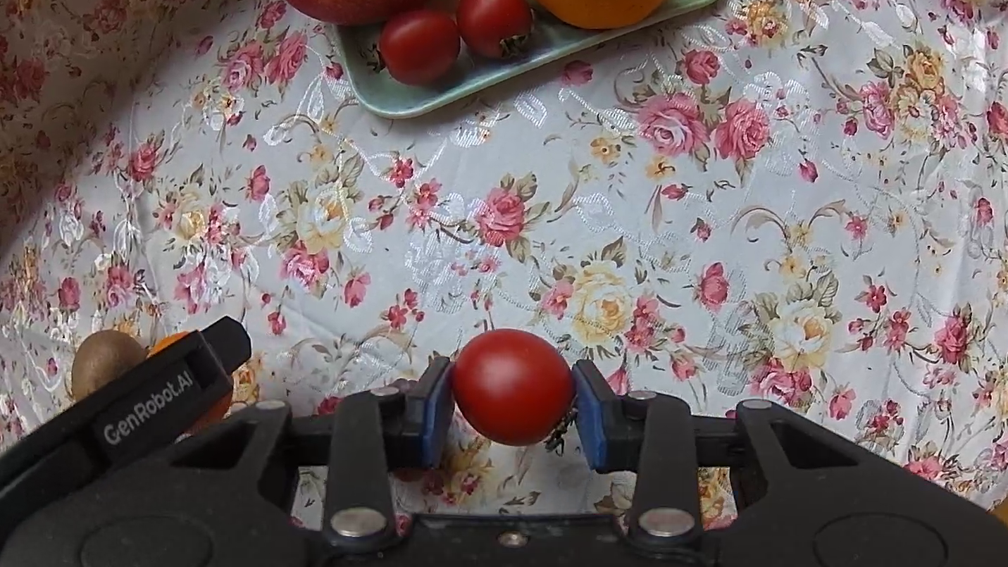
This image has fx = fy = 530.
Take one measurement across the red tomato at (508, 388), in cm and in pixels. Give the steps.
Physical size ≈ 2.8 cm
Endpoints: (476, 432), (545, 340)
Apparent size = √((545 − 476)² + (432 − 340)²) = 115 px
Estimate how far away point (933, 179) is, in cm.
18.5
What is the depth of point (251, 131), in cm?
22.8
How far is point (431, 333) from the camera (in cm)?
20.5
